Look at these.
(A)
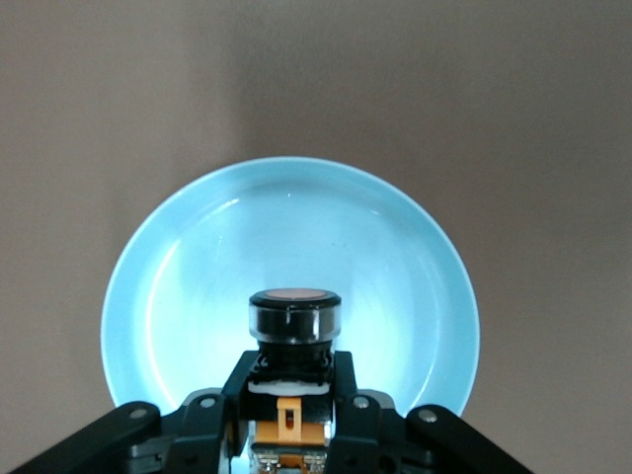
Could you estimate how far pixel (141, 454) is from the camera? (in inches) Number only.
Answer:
4.1
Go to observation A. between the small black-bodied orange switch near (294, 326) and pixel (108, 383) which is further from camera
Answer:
pixel (108, 383)
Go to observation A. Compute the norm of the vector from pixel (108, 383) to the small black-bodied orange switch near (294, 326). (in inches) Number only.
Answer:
4.6
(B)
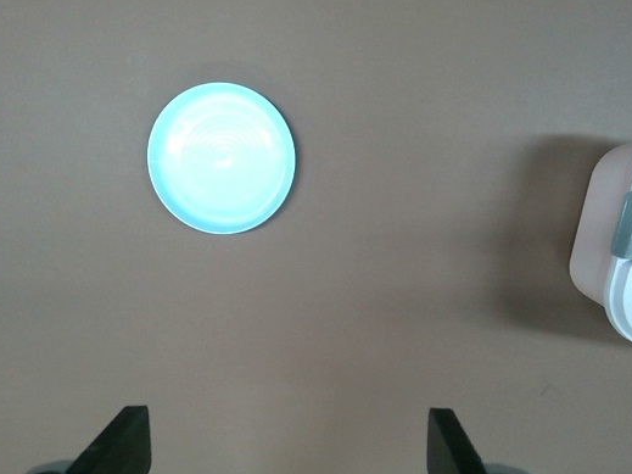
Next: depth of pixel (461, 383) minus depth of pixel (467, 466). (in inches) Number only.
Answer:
20.6
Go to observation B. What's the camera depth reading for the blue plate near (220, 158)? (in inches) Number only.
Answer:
23.5
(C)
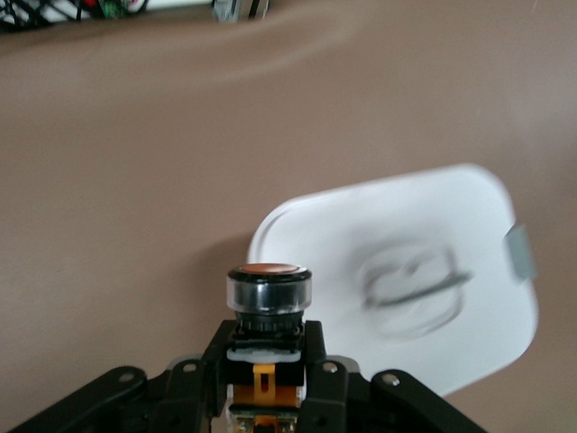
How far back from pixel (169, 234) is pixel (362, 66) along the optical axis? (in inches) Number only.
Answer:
4.3
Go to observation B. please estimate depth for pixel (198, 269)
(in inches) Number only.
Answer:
24.6
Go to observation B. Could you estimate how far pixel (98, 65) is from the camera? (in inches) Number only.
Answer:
23.4
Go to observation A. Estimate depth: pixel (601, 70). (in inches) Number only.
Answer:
7.5
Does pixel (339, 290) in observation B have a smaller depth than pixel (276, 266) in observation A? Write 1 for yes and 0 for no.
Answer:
0
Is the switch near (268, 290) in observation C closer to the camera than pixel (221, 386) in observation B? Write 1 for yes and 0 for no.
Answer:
1
